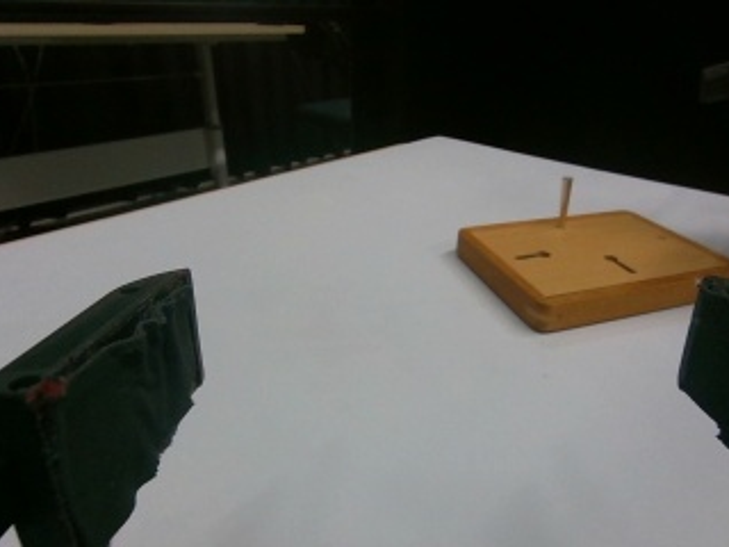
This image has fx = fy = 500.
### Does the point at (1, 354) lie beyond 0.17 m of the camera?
yes

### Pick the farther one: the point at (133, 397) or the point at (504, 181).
the point at (504, 181)

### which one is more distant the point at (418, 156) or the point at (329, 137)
the point at (329, 137)

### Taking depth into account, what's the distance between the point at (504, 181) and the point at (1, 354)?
approximately 0.484 m

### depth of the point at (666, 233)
approximately 0.376 m

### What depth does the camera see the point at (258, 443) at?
approximately 0.223 m

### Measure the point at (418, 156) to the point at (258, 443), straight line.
approximately 0.506 m

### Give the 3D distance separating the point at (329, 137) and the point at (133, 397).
approximately 2.698 m

